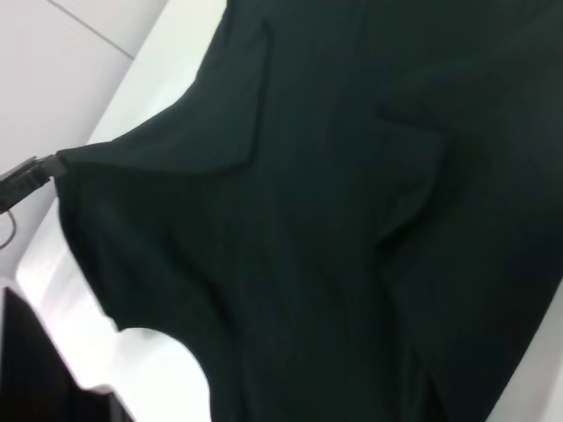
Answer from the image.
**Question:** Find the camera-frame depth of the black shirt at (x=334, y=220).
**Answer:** 32 centimetres

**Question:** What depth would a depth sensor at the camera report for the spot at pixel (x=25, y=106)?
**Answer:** 82 centimetres

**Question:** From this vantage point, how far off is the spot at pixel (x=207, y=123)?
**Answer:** 52 centimetres

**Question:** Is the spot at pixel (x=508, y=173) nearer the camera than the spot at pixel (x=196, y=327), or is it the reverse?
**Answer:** the spot at pixel (x=508, y=173)

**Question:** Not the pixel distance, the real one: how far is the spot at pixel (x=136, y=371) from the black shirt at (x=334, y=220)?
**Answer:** 20 centimetres

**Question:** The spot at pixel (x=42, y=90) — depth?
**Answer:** 83 centimetres

